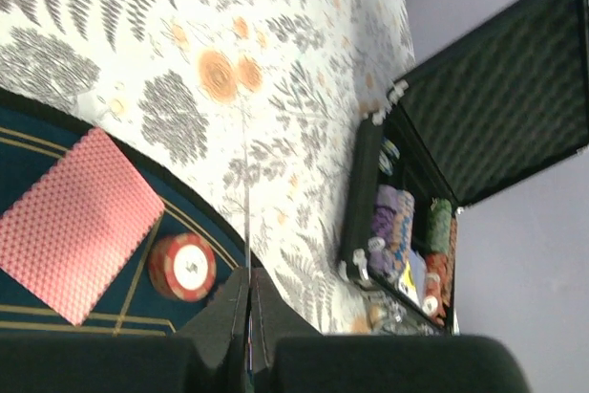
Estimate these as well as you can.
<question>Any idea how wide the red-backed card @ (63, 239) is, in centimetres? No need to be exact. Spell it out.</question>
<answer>Nine centimetres</answer>
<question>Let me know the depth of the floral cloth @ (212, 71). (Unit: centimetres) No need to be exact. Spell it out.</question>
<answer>Thirty-one centimetres</answer>
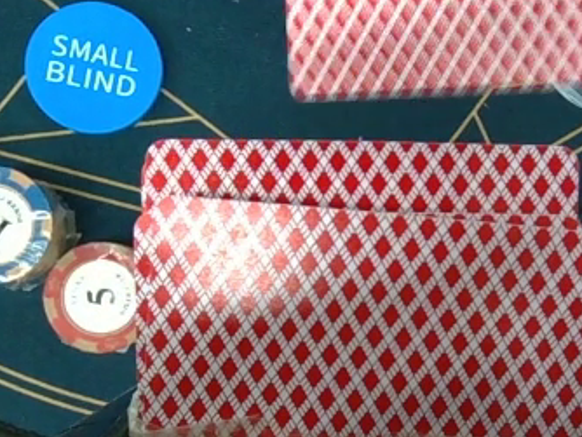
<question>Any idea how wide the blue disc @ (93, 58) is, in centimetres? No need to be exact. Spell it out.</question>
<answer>Five centimetres</answer>
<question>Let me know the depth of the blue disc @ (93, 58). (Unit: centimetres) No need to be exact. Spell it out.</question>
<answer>Twenty-eight centimetres</answer>
